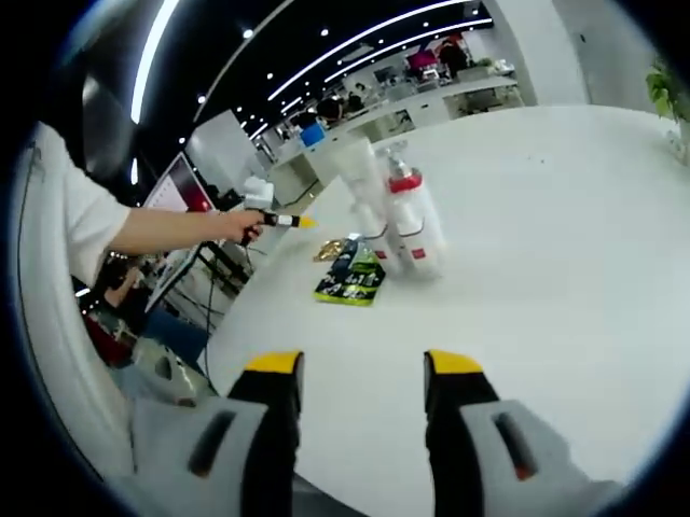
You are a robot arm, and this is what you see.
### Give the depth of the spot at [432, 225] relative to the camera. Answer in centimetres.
25.3

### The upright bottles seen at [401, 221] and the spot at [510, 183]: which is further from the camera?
spot at [510, 183]

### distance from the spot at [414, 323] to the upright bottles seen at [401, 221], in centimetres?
11.8

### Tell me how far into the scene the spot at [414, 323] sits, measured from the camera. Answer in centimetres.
24.8

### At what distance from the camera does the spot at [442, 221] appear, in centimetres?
36.1

